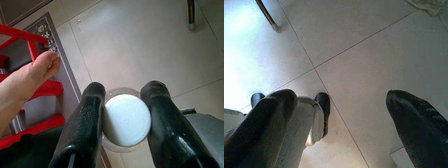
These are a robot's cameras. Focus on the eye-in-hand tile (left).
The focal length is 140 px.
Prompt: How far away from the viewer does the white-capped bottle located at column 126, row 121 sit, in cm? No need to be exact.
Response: 7 cm.

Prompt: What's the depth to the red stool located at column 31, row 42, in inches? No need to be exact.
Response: 28 in.

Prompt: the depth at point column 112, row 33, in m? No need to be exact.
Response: 0.70 m.

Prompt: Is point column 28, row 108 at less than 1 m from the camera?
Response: Yes.

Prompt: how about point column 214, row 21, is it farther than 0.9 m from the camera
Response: No.

